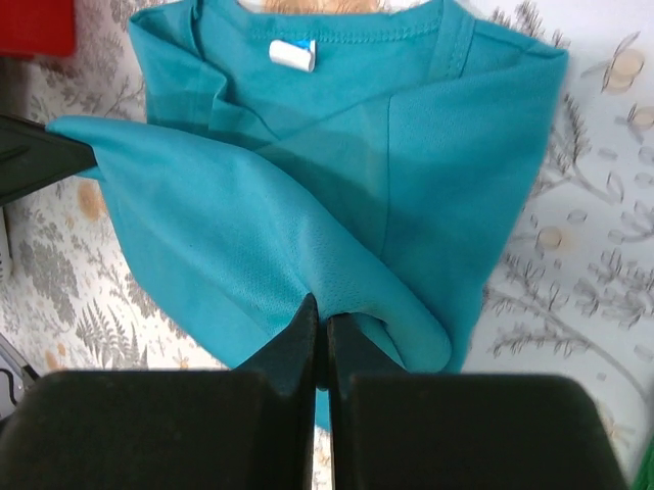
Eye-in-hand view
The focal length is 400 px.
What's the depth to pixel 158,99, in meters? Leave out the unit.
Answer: 0.268
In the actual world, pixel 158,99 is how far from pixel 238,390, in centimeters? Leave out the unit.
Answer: 28.1
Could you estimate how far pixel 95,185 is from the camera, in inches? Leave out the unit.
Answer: 14.8
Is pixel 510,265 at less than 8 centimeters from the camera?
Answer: no
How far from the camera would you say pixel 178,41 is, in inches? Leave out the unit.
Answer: 10.1
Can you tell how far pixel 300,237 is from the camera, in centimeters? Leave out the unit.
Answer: 16.4
